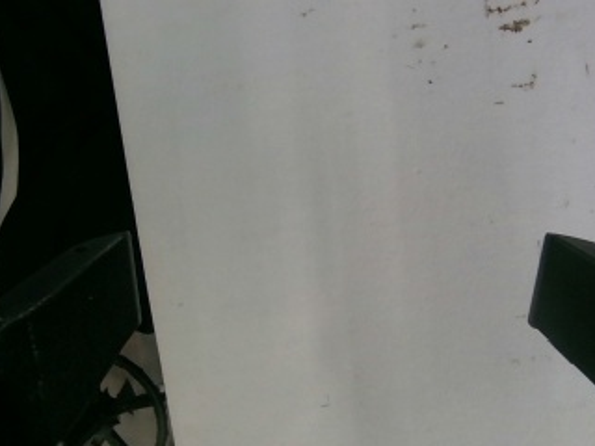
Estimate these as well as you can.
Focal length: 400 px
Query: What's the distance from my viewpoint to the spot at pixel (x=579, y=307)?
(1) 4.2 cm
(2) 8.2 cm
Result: 2
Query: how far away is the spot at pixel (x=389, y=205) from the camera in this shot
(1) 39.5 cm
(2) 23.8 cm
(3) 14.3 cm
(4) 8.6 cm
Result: 2
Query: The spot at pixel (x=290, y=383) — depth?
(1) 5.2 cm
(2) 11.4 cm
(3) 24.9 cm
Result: 3
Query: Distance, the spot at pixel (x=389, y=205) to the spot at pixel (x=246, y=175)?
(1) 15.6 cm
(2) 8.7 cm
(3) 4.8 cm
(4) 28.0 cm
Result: 2
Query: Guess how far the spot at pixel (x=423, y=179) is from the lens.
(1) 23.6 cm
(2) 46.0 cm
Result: 1
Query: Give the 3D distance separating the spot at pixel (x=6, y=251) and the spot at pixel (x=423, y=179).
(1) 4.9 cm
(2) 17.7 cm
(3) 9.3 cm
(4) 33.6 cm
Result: 4
